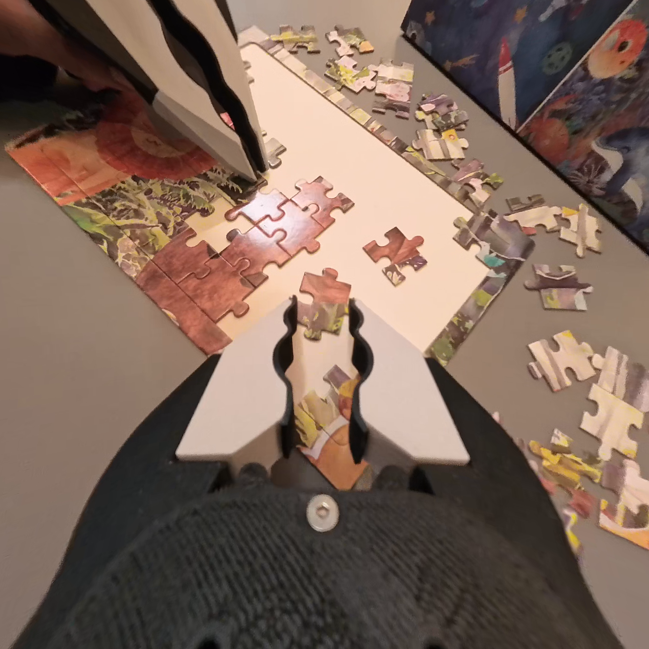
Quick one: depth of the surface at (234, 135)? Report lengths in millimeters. About 164 mm.
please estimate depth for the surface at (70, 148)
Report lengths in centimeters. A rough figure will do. It's roughly 18 cm from the lens.
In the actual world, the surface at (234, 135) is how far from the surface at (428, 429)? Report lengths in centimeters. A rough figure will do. Around 19 cm, point to point.
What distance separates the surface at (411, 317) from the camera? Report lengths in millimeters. That's 174 mm.
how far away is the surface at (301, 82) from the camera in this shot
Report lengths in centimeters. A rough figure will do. It's 23 cm away.
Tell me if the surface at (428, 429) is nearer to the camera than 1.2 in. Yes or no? No
